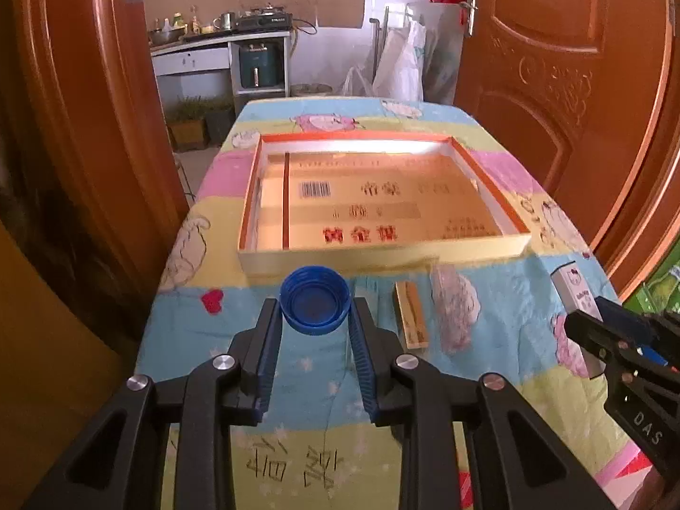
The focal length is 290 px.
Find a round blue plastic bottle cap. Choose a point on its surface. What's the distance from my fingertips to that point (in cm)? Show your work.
Where the fingertips would meet: at (316, 307), depth: about 13.1 cm
Round blue plastic bottle cap: at (313, 299), depth: about 12.3 cm
Forward = object depth - fingertip depth = 12.3 - 13.1 = -0.8 cm
Right of the fingertips: about -0.1 cm
Down from the fingertips: about -0.5 cm
Total distance = sqrt(forward^2 + right^2 + down^2) = sqrt((-0.8)^2 + (-0.1)^2 + (-0.5)^2) = 0.9 cm
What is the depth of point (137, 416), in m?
0.047
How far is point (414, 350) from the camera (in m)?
0.201
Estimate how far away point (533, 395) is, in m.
0.159
